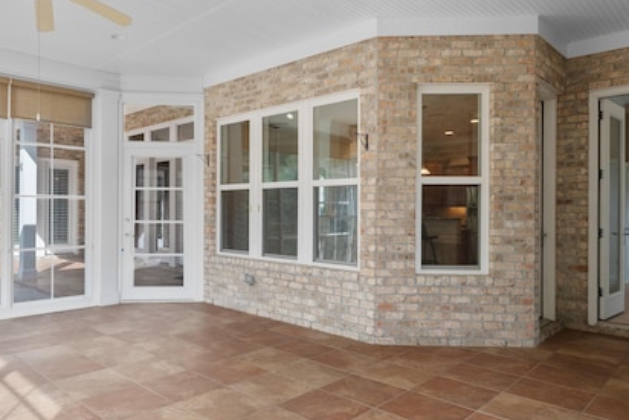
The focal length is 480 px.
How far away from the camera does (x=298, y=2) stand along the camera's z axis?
14.2 ft

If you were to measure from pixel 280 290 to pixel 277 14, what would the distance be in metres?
3.01

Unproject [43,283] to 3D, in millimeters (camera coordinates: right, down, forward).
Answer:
(-3340, 907, 5545)

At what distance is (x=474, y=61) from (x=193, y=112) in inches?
141

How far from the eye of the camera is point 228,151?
6273mm

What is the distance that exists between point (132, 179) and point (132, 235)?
0.77 metres

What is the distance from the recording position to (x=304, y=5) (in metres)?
4.40

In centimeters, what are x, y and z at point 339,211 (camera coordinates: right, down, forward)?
(25, 2, 524)

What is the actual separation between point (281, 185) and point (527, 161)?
2.52 m

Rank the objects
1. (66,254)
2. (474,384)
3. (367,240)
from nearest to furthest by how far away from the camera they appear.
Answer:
(474,384) < (367,240) < (66,254)

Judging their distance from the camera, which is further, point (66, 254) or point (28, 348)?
point (66, 254)

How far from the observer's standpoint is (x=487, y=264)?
4924 millimetres

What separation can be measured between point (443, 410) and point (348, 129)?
2885mm

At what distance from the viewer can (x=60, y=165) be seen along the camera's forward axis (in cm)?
573

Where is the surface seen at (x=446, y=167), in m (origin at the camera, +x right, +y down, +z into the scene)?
(1.27, -0.42, 4.99)

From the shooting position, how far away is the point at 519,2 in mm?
4581

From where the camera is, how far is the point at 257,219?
5900mm

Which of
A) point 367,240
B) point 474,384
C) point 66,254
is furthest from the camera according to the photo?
point 66,254

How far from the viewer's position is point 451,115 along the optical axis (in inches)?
197

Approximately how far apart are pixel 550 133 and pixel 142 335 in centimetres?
497

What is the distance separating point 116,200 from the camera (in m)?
6.12

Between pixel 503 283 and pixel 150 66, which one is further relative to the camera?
pixel 150 66
